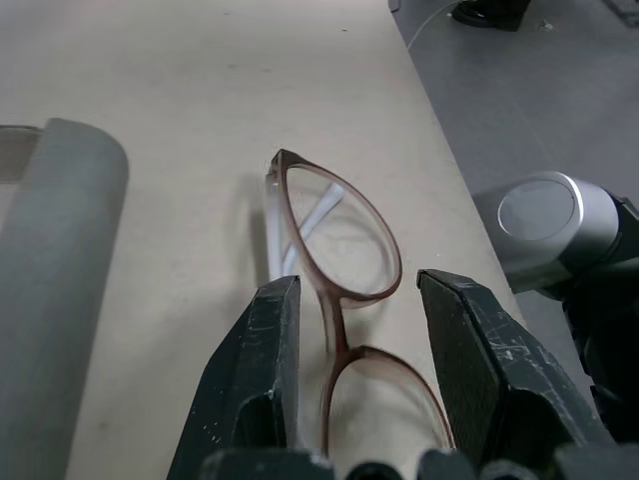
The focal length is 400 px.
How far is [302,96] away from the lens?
20.8cm

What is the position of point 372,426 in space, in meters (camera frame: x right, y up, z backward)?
(0.017, -0.059, -0.125)

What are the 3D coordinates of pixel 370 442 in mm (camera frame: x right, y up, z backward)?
(16, -63, -123)

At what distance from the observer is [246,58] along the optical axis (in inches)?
8.65

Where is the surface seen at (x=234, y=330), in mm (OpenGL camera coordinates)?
(-16, -17, -76)

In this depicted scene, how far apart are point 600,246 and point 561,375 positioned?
27.3 centimetres

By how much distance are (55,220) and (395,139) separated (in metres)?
0.15

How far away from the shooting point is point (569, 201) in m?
0.30

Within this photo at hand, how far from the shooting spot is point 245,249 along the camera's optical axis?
15.5 cm

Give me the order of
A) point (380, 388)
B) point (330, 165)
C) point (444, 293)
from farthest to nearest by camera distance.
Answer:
point (330, 165)
point (380, 388)
point (444, 293)

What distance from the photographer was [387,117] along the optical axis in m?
0.21

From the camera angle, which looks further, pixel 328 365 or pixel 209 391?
pixel 328 365

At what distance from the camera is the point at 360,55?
9.19 inches

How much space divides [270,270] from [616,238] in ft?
0.87

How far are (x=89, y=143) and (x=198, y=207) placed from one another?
0.05 metres

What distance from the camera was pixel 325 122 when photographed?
19.9cm

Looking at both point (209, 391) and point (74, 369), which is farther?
point (74, 369)

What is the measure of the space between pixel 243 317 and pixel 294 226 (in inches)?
3.16

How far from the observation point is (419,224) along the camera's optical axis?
0.18m

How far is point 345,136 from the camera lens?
19.6cm

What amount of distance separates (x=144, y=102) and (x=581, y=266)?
0.31m

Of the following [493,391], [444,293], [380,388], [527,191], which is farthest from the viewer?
[527,191]

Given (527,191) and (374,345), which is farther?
(527,191)
